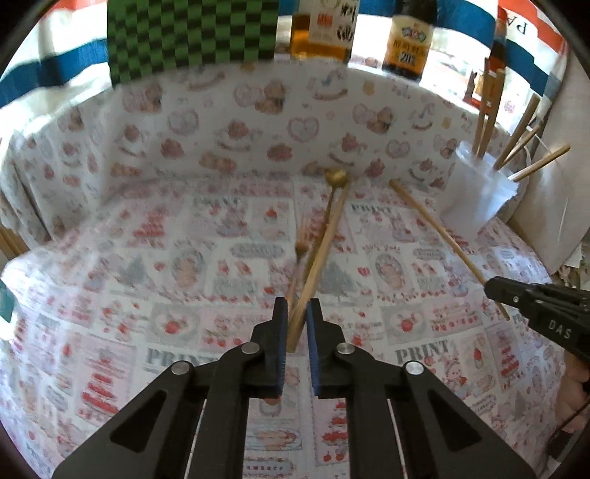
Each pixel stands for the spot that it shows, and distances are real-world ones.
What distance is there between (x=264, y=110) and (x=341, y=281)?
0.185 meters

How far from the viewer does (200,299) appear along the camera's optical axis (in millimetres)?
155

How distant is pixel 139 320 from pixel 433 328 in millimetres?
232

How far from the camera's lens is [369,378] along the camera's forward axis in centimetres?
6.2

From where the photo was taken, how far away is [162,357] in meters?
0.121

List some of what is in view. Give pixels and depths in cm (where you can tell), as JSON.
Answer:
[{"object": "small gold metal spoon", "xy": [335, 178], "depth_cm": 26.5}, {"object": "long pale wooden chopstick", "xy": [322, 254], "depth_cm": 19.2}, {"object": "gold metal fork", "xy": [302, 240], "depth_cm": 20.4}, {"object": "green-and-black chequered box", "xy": [192, 33]}]

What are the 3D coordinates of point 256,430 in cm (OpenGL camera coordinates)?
(-2.1, -10.8, -9.9)

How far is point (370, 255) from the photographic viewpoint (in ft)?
0.651

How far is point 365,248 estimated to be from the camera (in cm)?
20.4

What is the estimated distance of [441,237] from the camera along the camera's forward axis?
0.751 ft

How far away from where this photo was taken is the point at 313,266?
0.179 m

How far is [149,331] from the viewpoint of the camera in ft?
0.431

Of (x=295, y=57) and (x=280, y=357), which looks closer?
(x=280, y=357)

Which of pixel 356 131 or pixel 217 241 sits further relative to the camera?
pixel 356 131

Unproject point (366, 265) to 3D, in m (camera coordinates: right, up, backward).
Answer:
(0.064, -0.016, -0.191)

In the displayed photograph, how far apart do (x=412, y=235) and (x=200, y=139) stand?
258mm

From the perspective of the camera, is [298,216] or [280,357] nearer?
[280,357]

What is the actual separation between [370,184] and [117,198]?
34.3 centimetres
